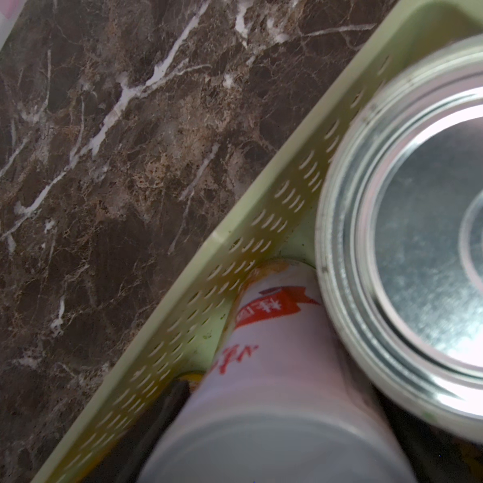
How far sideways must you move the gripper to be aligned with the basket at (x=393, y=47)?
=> 0.039 metres right
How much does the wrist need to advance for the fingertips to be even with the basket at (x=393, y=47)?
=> approximately 0.048 metres
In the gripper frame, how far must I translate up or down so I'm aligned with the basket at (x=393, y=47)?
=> 0.101 metres up
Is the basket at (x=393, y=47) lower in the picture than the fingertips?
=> no
